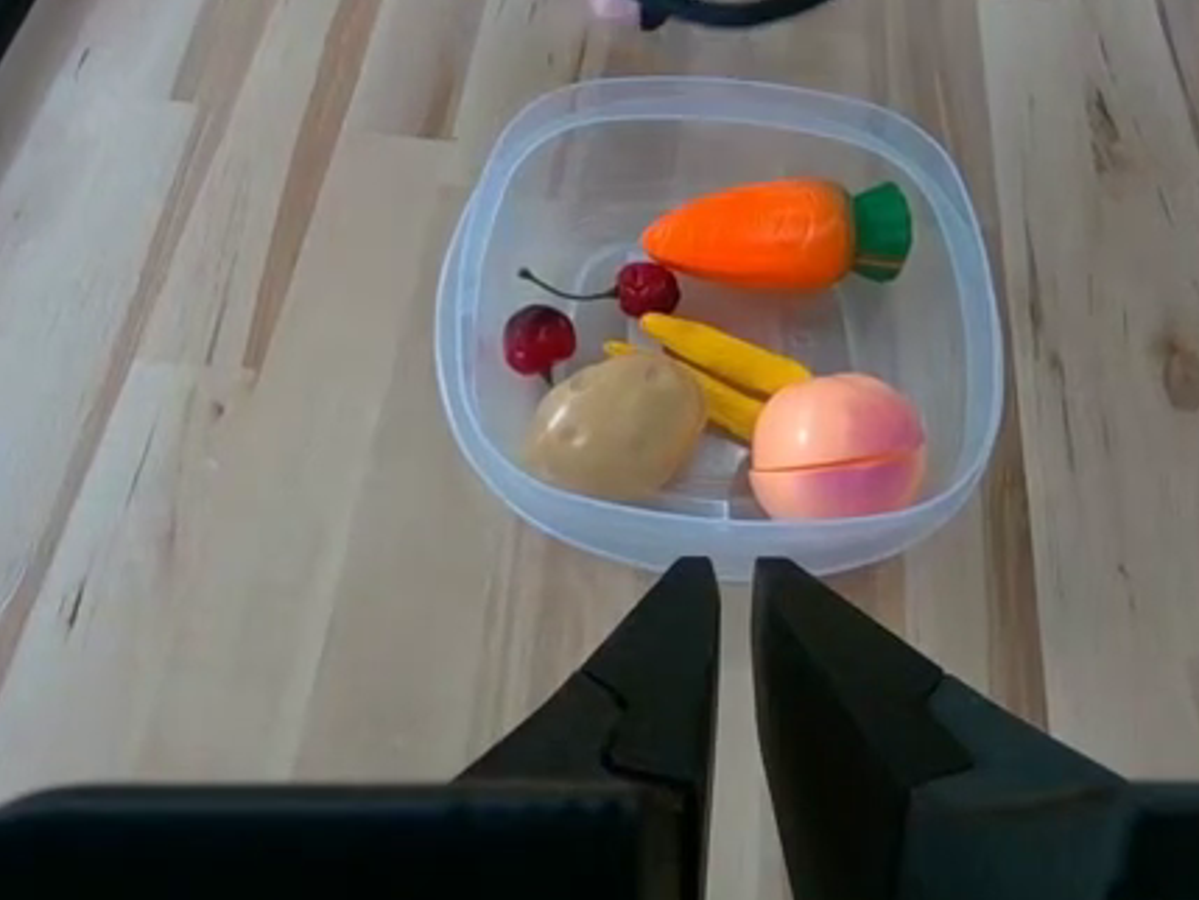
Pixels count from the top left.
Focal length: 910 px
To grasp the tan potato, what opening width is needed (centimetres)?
4.7 cm
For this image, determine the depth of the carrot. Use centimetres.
30.5 cm
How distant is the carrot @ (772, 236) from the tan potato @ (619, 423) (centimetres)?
8.7 cm
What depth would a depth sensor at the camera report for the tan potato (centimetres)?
27.3 cm
